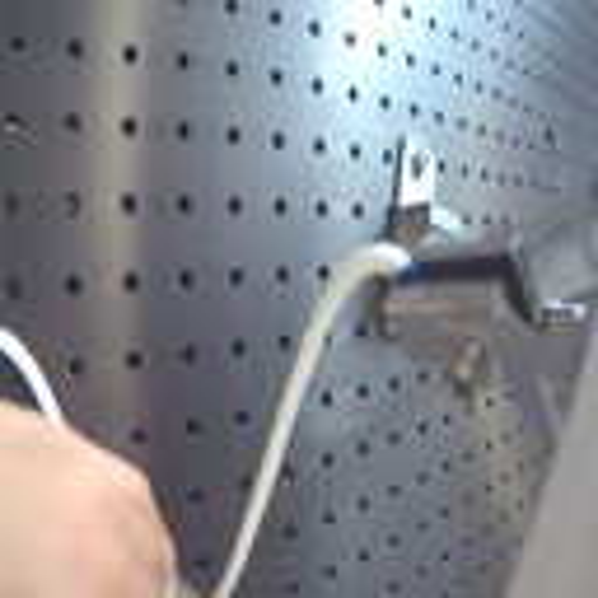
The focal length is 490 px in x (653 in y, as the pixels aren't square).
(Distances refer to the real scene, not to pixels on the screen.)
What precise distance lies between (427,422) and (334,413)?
75 mm

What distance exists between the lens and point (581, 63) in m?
0.445

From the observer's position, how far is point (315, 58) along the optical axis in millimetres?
246

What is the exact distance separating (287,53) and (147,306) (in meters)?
0.118

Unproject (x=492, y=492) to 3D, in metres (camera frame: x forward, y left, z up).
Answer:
(0.340, -0.142, -0.107)

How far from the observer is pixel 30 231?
16.9 cm

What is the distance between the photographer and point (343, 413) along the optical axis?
0.257 m

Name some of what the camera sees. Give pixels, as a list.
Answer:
- cable (291,385)

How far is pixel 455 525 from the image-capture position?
1.032ft

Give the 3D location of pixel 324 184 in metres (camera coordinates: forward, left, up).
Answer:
(0.250, -0.011, 0.046)

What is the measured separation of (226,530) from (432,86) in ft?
0.770

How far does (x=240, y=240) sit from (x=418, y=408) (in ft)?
0.453

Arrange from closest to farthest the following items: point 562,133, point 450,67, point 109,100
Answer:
1. point 109,100
2. point 450,67
3. point 562,133

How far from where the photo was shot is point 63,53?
0.174 m

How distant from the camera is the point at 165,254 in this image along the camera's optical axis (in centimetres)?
20.2

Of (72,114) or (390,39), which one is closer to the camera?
(72,114)

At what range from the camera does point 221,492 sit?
21.7 centimetres

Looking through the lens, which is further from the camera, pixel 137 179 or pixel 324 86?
pixel 324 86
